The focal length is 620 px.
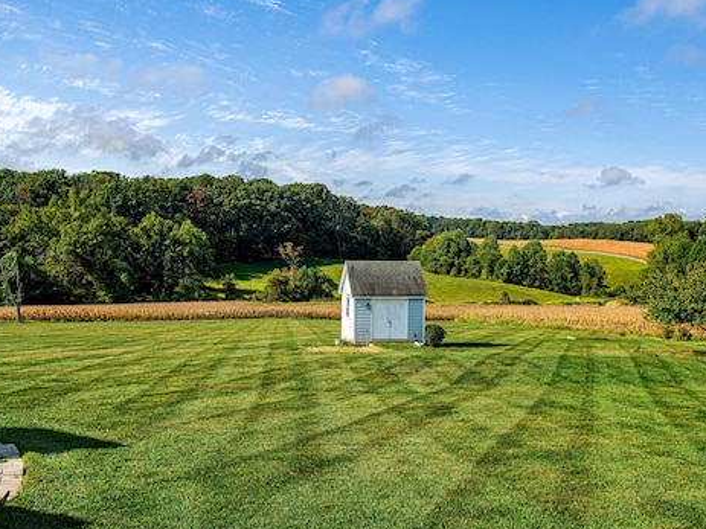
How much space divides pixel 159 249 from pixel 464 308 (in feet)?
120

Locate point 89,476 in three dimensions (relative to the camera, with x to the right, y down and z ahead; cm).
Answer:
(-419, 338, 1000)

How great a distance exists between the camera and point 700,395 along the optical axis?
18394mm

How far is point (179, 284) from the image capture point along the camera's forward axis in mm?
70212

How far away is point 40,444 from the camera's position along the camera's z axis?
11741mm

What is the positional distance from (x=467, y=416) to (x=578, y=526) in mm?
6822

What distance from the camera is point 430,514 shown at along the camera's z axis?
8.71 meters

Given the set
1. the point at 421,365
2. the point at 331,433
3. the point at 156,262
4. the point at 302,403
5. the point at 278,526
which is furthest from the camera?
the point at 156,262

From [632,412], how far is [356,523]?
34.5ft

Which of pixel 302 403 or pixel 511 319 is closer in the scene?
pixel 302 403

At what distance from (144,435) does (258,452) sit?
271 cm

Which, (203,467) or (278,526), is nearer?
(278,526)

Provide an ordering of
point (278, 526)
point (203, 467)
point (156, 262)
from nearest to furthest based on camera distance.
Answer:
point (278, 526), point (203, 467), point (156, 262)

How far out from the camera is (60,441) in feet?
39.3

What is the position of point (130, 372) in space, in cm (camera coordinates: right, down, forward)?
(-731, 357, 2062)

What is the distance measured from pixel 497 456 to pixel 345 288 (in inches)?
854

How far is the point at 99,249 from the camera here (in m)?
66.2

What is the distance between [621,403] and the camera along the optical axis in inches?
679

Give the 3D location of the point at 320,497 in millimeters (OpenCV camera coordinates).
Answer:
(-474, 3483, 9274)

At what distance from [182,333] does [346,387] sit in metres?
21.9

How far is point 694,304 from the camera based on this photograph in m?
26.1

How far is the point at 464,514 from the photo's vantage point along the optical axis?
8715 mm

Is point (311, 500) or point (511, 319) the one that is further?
point (511, 319)
